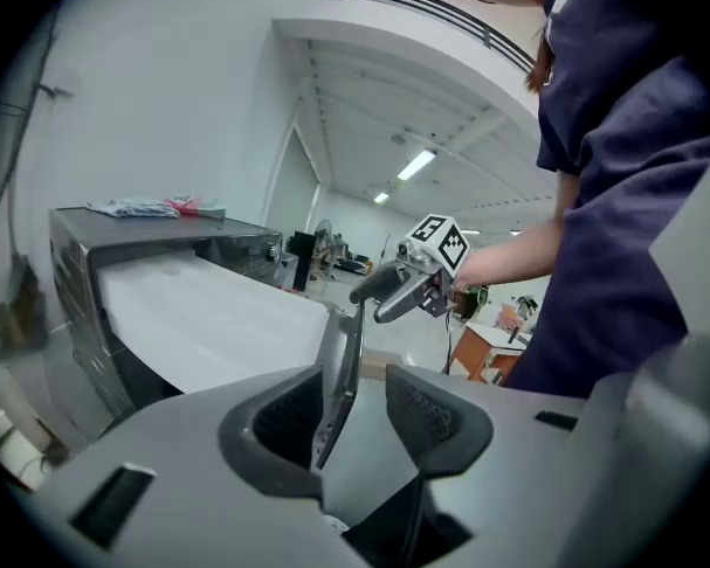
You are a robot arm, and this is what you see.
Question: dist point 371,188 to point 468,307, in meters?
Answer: roughly 4.55 meters

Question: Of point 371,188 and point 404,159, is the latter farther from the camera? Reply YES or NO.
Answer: NO

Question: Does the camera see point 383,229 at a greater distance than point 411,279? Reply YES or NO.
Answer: YES

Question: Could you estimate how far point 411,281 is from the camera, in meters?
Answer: roughly 0.25 meters

